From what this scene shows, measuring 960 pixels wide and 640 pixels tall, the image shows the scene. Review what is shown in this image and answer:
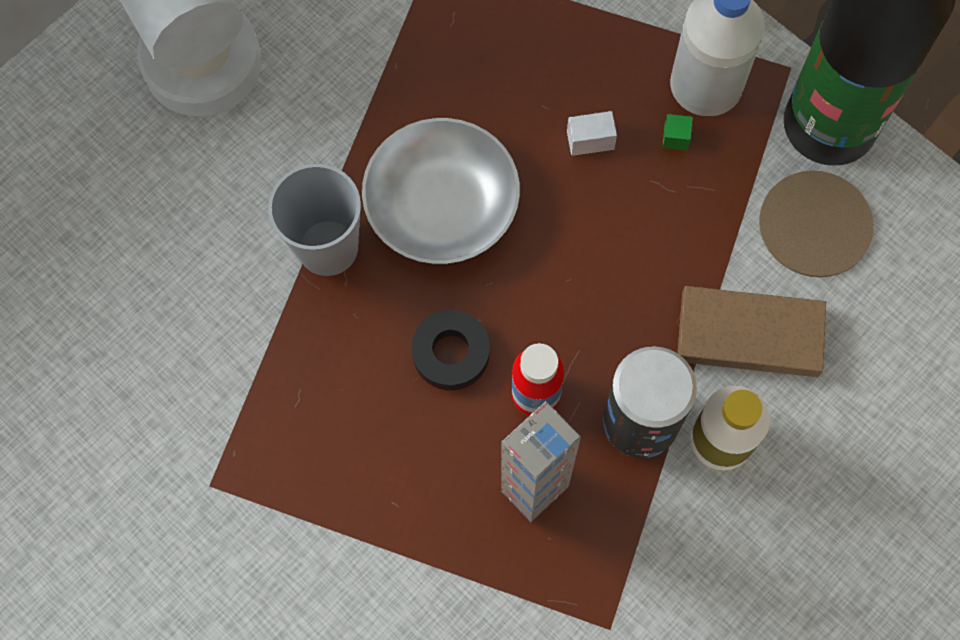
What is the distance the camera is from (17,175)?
1293mm

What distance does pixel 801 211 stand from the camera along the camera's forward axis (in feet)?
4.16

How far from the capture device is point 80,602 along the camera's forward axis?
46.14 inches

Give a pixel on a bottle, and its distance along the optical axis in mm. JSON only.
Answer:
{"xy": [730, 427], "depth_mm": 1112}

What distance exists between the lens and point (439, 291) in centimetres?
125.2

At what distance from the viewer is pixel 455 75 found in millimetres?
1318

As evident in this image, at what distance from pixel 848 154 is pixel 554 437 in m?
0.44

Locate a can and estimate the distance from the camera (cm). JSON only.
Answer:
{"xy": [649, 401], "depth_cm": 109.2}

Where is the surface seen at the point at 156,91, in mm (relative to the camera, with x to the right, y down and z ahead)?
(-298, -211, 1283)

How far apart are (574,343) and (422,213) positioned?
7.24 inches

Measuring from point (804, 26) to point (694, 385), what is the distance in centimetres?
110.9

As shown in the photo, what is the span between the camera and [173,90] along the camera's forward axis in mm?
1279

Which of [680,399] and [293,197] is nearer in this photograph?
[680,399]

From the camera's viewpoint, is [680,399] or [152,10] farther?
[152,10]

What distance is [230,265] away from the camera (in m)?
1.26

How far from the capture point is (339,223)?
126.9 cm

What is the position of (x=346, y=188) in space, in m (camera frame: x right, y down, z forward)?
(-0.115, -0.113, 1.195)

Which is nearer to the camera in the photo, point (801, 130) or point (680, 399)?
point (680, 399)

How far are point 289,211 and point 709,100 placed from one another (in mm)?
394
